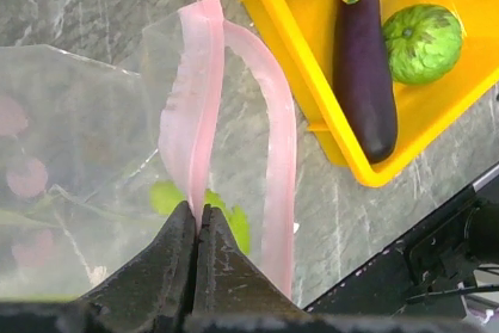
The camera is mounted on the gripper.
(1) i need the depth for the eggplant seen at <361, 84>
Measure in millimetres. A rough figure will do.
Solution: 430
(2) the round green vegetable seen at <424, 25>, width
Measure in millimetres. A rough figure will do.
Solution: 62
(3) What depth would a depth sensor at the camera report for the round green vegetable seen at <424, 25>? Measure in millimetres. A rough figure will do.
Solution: 440
